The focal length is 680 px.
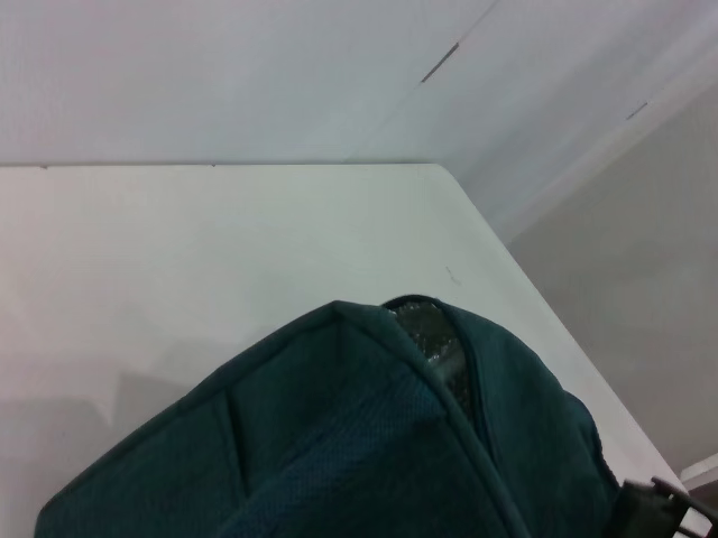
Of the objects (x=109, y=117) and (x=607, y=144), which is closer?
(x=109, y=117)

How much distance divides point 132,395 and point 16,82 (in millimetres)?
162

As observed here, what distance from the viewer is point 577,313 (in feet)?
5.538

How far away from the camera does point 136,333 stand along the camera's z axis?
0.371m

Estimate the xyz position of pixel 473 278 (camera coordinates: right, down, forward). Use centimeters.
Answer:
(12.4, 0.6, 69.2)

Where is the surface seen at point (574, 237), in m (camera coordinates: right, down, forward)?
(0.536, -0.086, 1.650)

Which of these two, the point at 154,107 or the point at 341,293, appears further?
the point at 341,293

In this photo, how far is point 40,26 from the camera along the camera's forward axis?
0.308m

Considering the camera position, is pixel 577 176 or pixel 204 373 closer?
pixel 204 373

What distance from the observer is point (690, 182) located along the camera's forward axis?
149.8cm

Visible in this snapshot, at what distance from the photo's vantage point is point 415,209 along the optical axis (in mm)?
691

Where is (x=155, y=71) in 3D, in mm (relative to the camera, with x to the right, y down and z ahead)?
(-108, -111, 378)

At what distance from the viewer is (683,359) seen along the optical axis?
1587 millimetres

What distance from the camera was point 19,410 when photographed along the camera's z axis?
304mm

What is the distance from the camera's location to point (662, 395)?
1633mm

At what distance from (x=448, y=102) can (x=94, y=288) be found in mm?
404

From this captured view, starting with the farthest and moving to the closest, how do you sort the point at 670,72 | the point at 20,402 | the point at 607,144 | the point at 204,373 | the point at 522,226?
the point at 522,226 → the point at 607,144 → the point at 670,72 → the point at 204,373 → the point at 20,402

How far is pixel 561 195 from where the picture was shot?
1.553 metres

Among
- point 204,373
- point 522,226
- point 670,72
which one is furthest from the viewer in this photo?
point 522,226

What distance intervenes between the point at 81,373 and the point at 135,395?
2.9cm

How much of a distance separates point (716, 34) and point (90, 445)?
105.0 centimetres

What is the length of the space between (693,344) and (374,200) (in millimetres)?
1219

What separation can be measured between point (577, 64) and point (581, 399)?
14.54 inches
